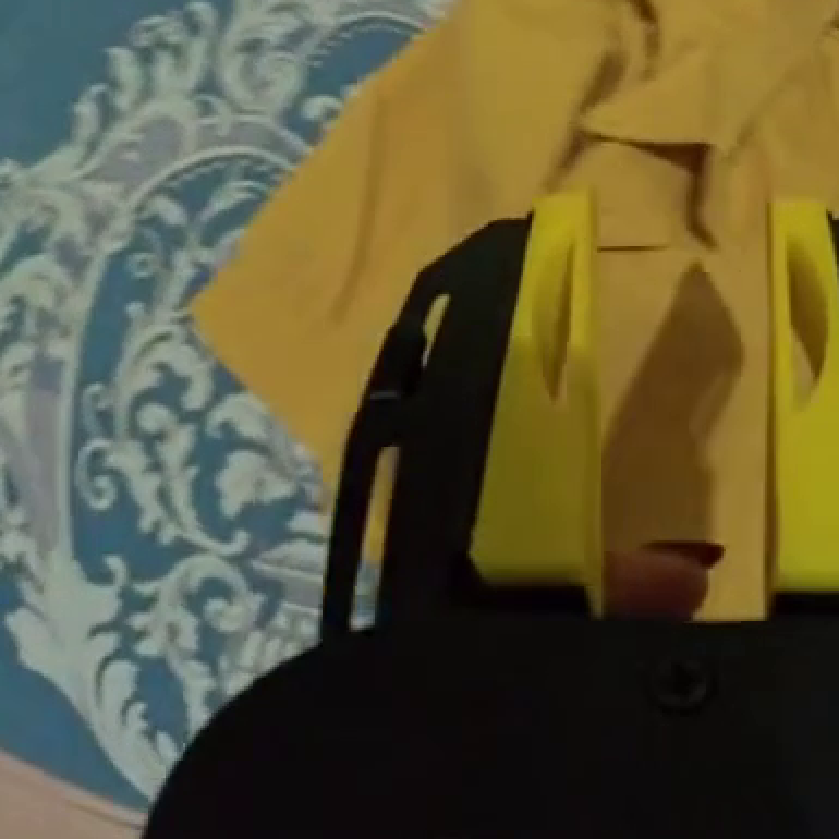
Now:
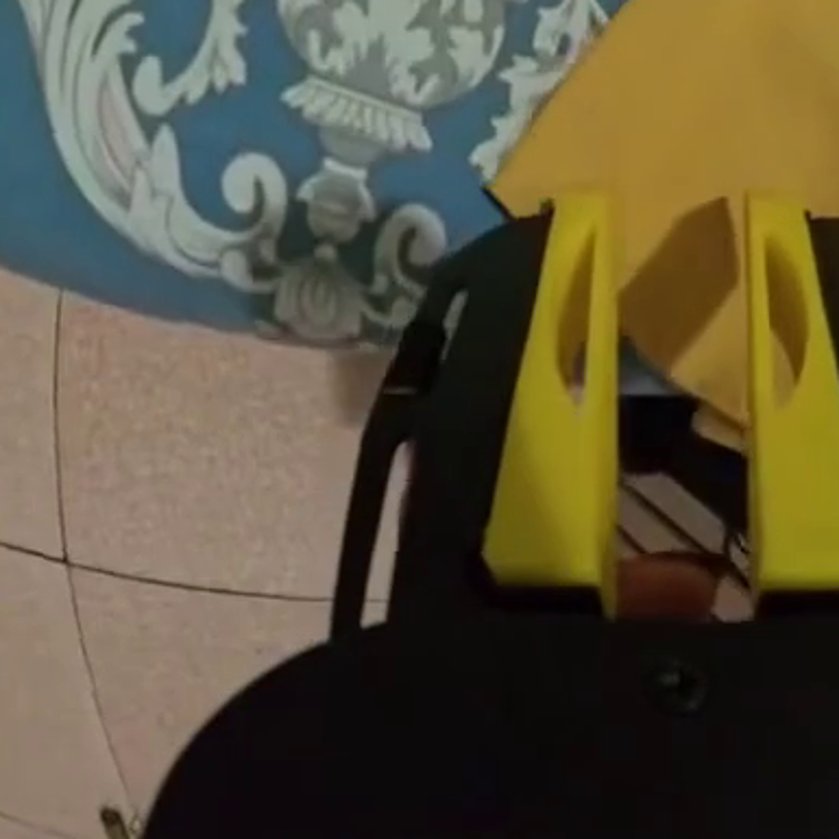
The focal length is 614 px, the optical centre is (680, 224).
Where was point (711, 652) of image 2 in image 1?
on the gripper
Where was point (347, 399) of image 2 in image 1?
hidden
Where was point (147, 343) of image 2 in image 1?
hidden
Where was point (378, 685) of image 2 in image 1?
on the gripper
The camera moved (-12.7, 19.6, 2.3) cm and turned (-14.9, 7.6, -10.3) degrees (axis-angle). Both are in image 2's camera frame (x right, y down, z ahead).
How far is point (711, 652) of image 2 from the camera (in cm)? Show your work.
Same point in image 1: it moves with the camera, so can't triangulate
Depth ≈ 5.0 cm
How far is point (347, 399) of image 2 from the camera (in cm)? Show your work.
Same point in image 1: hidden, so can't triangulate
Depth ≈ 72.8 cm
